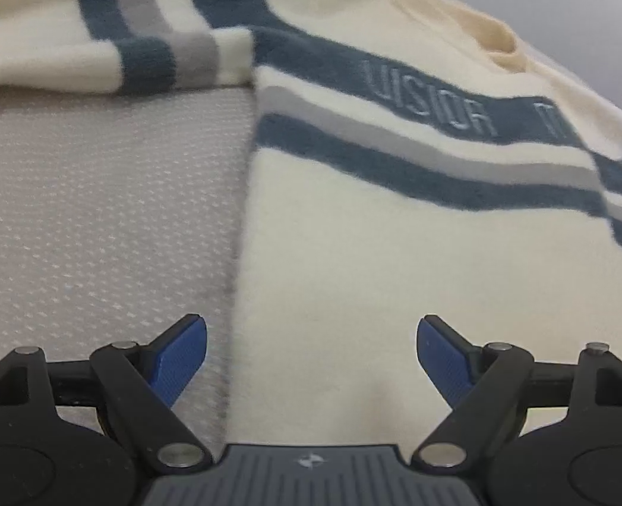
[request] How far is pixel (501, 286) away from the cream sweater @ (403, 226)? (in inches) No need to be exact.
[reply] I get 3 in.
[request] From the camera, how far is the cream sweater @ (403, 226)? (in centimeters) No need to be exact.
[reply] Roughly 28 cm.
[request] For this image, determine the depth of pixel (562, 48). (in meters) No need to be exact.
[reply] I'd say 1.41 m.
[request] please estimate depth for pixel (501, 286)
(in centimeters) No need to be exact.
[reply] The depth is 28 cm.
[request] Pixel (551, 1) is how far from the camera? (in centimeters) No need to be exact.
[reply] Estimated at 130 cm.
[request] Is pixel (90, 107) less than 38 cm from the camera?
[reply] Yes.
